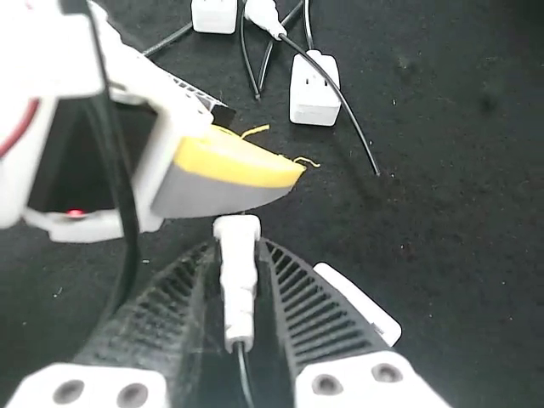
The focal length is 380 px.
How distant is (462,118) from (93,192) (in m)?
0.24

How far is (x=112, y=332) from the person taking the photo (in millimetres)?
85

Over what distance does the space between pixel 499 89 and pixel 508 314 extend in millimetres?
165

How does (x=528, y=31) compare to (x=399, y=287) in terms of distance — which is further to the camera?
(x=528, y=31)

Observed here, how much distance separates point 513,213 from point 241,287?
7.52 inches

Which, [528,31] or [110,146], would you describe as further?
[528,31]

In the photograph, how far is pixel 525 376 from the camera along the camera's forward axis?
185 mm

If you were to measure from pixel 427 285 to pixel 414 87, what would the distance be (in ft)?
0.47

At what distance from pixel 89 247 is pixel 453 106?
247 millimetres

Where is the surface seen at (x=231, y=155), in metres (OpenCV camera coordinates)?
(-0.010, -0.012, 0.111)

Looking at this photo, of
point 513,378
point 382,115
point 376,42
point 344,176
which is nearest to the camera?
point 513,378

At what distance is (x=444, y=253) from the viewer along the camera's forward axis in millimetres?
213

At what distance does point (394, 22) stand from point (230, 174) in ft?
0.85

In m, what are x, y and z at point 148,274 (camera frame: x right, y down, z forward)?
(-0.061, 0.039, 0.199)

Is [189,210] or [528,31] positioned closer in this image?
[189,210]

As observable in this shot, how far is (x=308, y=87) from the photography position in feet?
0.78

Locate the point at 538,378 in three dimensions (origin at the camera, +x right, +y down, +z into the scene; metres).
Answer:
(0.131, 0.087, 0.185)

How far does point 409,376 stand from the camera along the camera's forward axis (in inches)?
2.93

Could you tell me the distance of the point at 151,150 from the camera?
101mm

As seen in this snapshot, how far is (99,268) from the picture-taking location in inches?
7.81

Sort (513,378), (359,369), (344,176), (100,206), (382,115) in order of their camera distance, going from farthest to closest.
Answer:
1. (382,115)
2. (344,176)
3. (513,378)
4. (100,206)
5. (359,369)

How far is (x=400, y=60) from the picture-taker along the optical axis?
286 mm

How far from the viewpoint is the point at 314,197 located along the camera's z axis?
0.22m
